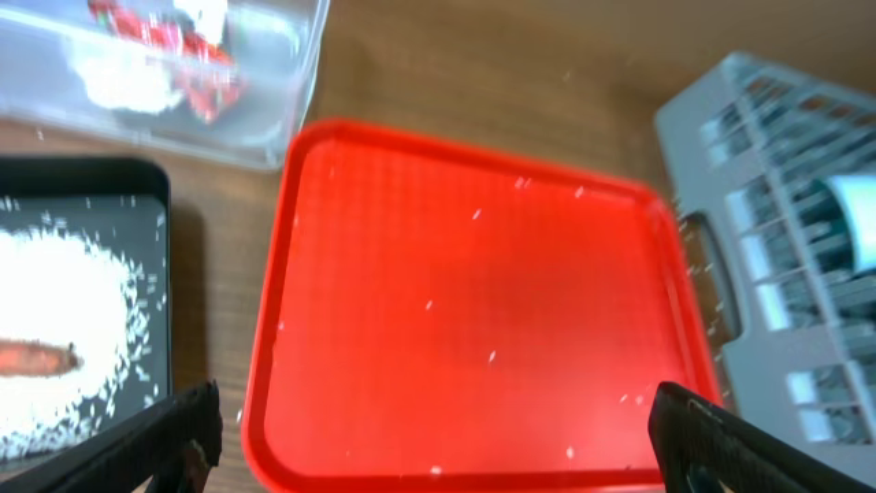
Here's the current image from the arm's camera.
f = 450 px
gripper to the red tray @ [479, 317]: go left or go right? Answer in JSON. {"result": "right"}
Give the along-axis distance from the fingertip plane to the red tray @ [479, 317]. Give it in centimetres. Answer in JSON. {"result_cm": 24.2}
